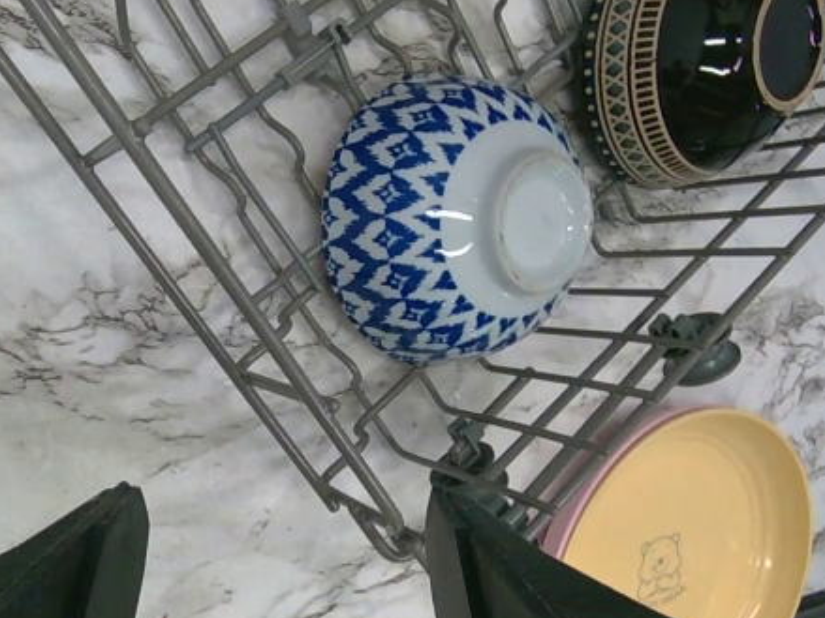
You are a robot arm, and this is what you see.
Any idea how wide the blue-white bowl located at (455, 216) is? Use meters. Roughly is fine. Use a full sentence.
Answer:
The width across the blue-white bowl located at (455, 216) works out to 0.10 m.
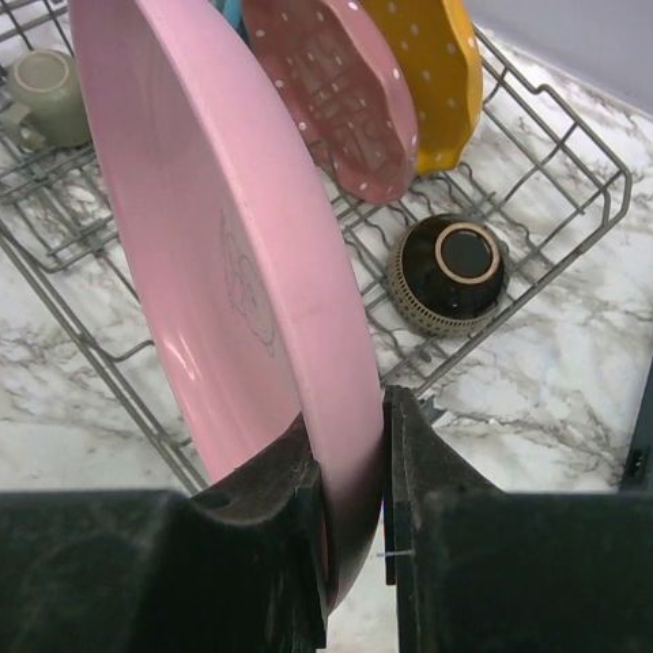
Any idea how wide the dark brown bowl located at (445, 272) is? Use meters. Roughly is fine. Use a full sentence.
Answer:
The width across the dark brown bowl located at (445, 272) works out to 0.10 m.
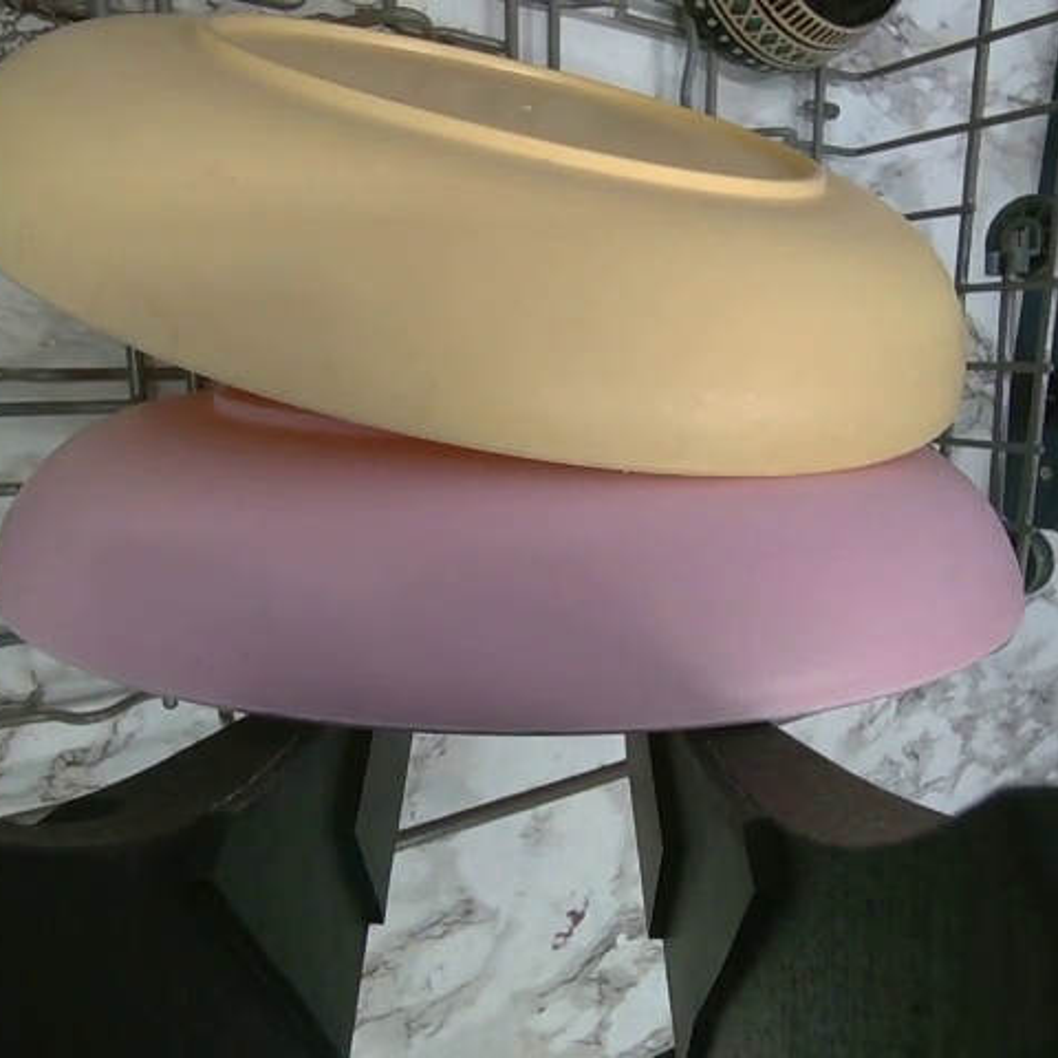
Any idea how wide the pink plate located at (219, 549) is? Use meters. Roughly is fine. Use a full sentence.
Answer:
The width across the pink plate located at (219, 549) works out to 0.03 m.
